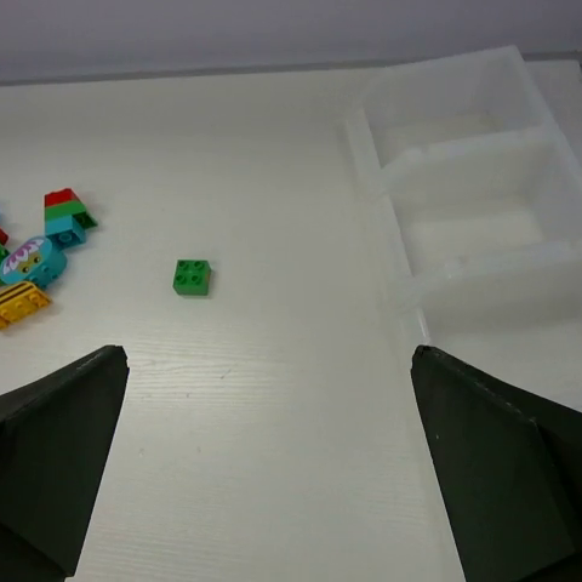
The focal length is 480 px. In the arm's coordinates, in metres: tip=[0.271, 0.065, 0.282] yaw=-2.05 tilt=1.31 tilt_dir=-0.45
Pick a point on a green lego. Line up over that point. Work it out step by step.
Green lego: at (193, 272)
Going straight down, the gripper lands at: (310, 460)
Offset right in the image ≈ -0.111 m
Offset up in the image ≈ 0.180 m
Image right, in the arm's axes = (cos(yaw), sin(yaw)) = (cos(-2.05), sin(-2.05)) = (-0.461, -0.887)
Image up, in the arm's axes = (-sin(yaw), cos(yaw)) = (0.887, -0.461)
Move = offset right * image right + offset up * image up = -0.111 * (-0.461, -0.887) + 0.180 * (0.887, -0.461) = (0.211, 0.015) m
New position = tip + move = (0.271, 0.065) + (0.211, 0.015) = (0.482, 0.080) m
Length of the move = sqrt(0.211^2 + 0.015^2) = 0.212 m
Lined up before moving (within 0.02 m)? 0.212 >= 0.02, so no
